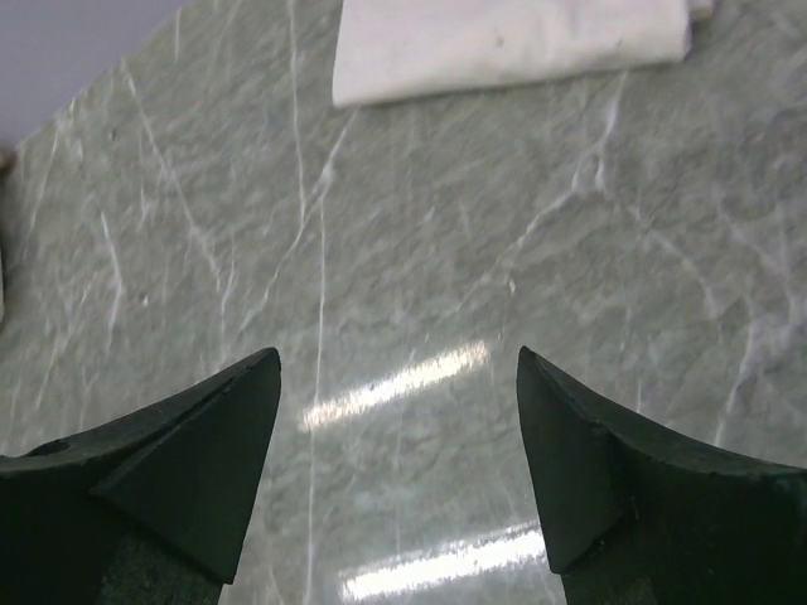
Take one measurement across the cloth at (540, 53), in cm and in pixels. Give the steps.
True span ≈ 24.8 cm
Endpoints: (337, 53), (686, 53)
Apparent span = 686 - 337 = 349 px
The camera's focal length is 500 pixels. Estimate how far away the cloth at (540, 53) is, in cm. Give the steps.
Depth = focal length × true span / apparent span = 500 × 24.8 / 349 = 35.5 cm
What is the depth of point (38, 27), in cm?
49.8
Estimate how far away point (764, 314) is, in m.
0.280
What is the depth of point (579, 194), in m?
0.330
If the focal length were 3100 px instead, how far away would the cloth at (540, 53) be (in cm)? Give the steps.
Depth = focal length × true span / apparent span = 3100 × 24.8 / 349 = 220.3 cm
